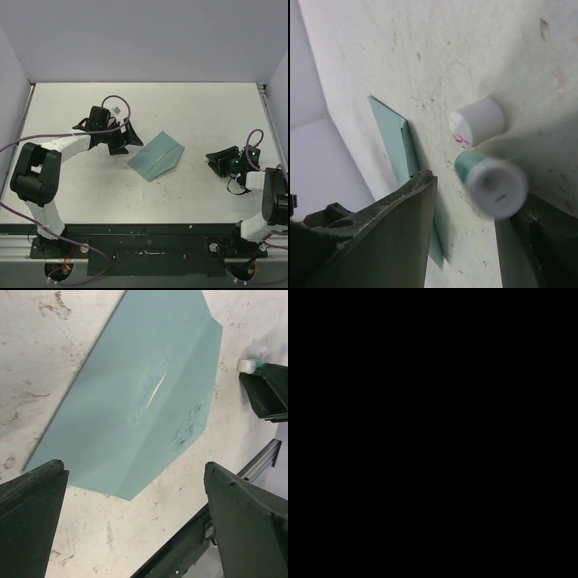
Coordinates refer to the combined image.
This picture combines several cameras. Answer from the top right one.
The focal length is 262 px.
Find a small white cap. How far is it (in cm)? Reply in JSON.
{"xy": [477, 122], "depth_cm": 12.1}
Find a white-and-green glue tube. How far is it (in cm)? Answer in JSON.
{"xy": [492, 183], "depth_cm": 10.2}
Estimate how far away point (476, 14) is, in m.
0.116
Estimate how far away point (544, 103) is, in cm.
10.4
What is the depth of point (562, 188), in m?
0.115
